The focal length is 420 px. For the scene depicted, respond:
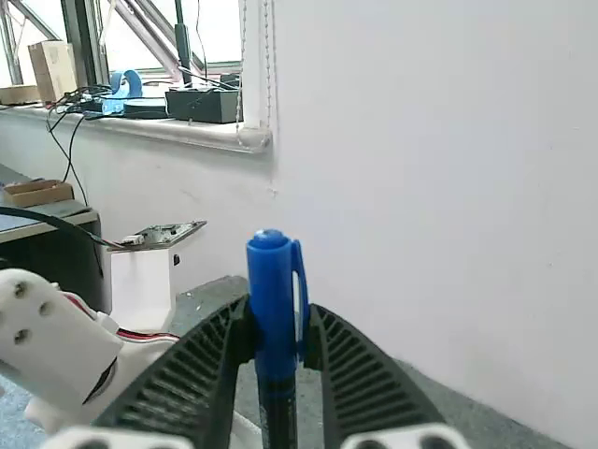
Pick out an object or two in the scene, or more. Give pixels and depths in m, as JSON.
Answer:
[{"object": "blue marker", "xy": [273, 282], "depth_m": 0.116}]

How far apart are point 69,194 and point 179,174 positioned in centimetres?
64.9

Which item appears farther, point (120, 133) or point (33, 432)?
point (120, 133)

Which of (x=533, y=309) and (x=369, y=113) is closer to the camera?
(x=533, y=309)

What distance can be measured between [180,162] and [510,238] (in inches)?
23.66

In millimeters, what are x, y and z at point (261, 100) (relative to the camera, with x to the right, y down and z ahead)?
(-68, -180, 608)

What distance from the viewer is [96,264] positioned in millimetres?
1171

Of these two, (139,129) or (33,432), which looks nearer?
(33,432)

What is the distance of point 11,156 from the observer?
167.5cm

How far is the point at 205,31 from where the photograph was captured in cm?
103.3

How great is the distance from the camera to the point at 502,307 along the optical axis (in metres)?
0.431

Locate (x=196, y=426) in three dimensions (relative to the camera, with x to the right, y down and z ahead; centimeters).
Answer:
(-2.1, 3.7, 7.8)

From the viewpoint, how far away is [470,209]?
0.432m

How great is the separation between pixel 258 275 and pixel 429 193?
1.232 ft

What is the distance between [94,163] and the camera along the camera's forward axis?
1095 mm

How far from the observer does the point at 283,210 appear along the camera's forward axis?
0.629 metres

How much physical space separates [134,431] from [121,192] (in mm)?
1041

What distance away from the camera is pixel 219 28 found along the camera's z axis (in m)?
1.000
